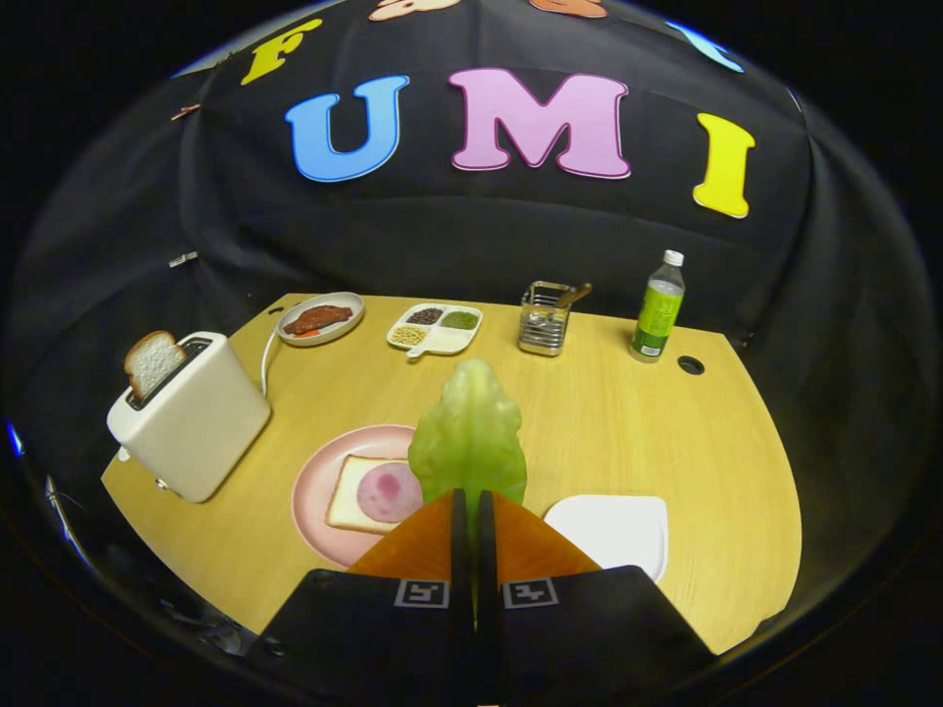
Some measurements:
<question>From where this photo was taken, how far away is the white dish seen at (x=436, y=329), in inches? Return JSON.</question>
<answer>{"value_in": 23.4}</answer>
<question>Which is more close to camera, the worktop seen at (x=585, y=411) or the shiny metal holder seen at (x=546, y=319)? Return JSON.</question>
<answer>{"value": "worktop"}</answer>
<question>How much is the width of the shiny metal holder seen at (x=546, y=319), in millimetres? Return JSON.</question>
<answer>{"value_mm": 78}</answer>
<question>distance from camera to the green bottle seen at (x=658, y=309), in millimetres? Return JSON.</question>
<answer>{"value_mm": 445}</answer>
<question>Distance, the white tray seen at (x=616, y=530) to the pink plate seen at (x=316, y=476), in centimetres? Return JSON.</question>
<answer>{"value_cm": 34.0}</answer>
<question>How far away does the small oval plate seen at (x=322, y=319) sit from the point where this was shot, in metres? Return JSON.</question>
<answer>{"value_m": 0.664}</answer>
